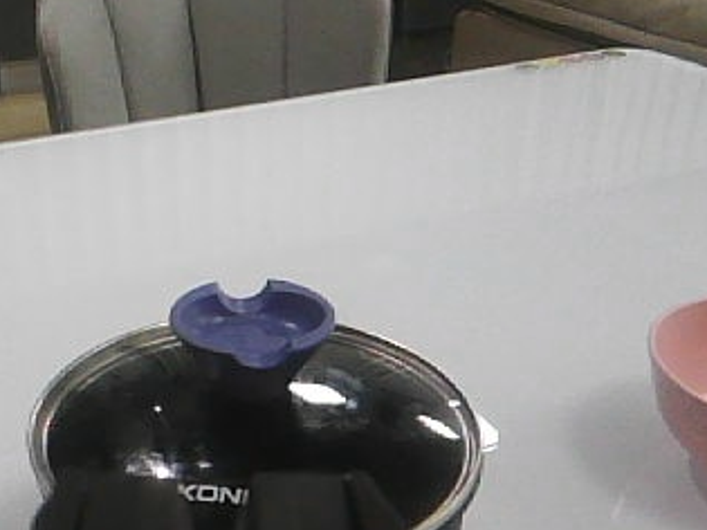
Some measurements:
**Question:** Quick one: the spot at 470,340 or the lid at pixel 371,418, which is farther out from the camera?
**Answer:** The spot at 470,340 is further.

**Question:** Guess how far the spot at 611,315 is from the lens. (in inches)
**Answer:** About 27.6 in.

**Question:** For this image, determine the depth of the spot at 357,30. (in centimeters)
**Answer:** Roughly 147.0 cm.

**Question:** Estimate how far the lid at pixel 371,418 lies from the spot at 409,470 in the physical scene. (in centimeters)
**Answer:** That's roughly 3.2 cm.

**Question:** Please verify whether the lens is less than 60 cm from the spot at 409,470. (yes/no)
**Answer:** yes

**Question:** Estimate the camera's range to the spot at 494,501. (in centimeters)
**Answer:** The spot at 494,501 sits about 52.7 cm away.

